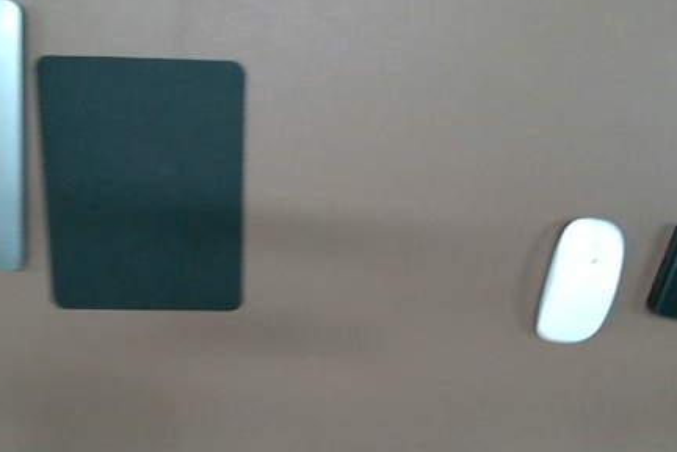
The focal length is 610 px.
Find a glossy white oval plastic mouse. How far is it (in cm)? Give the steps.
Pixel: (583, 275)
Edges: (565, 342), (600, 218)
Apparent size = √((600 - 565)² + (342 - 218)²) = 129 px
Actual size ≈ 11.4 cm
Distance from the camera = focal length · actual size / apparent size = 610 · 11.4 / 129 = 53.9 cm
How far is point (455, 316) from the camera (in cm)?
54.6
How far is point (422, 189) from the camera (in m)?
0.512
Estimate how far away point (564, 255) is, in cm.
51.8
